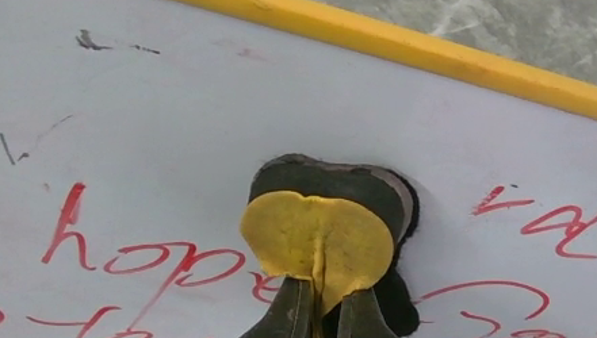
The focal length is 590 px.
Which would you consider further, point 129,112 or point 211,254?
point 211,254

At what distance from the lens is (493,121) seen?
130 mm

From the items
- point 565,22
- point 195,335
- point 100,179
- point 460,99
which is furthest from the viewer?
point 565,22

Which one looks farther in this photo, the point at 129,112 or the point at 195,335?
the point at 195,335

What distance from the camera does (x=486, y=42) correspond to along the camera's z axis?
0.293 metres

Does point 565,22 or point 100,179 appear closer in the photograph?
point 100,179

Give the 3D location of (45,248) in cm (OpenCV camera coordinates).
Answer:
(-7.0, 2.2, 16.9)

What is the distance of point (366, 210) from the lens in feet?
0.422

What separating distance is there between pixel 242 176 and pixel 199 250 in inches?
1.16

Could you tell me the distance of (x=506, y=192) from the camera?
139 millimetres

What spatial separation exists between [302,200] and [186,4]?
4.8 cm

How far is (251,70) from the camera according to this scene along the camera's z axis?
0.132m

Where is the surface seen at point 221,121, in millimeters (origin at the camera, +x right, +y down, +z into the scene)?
(-18, -11, 140)

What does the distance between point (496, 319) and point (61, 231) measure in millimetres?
125

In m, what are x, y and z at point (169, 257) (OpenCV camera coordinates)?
(-0.036, 0.025, 0.167)

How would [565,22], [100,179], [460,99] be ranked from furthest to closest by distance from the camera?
[565,22]
[100,179]
[460,99]

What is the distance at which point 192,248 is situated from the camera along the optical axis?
0.163m

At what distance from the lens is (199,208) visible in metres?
0.156

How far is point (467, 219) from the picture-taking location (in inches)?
5.73

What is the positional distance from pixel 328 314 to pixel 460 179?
5.2 cm

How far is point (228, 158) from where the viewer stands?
0.478ft

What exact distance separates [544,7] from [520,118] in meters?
0.194

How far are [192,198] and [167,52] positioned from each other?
3.9 centimetres
